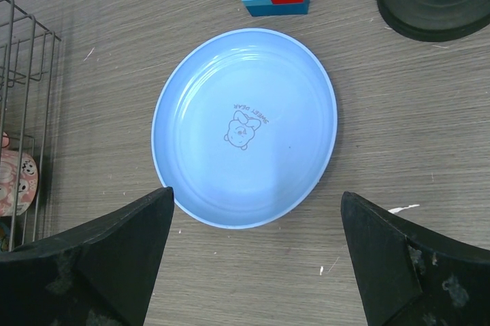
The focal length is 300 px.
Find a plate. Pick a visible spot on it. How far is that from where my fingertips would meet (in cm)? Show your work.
Where the fingertips would meet: at (254, 197), depth ≈ 14.9 cm
Plate: at (243, 128), depth ≈ 30.9 cm
Ahead = object depth - fingertip depth = 30.9 - 14.9 = 16.0 cm
Right of the fingertips ≈ -1.5 cm
Down from the fingertips ≈ -5.4 cm
Total distance = √(ahead² + right² + down²) = √(16.0² + (-1.5)² + (-5.4)²) = 17.0 cm
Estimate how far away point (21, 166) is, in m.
0.37
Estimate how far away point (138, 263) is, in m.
0.11
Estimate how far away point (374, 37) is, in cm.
27.5
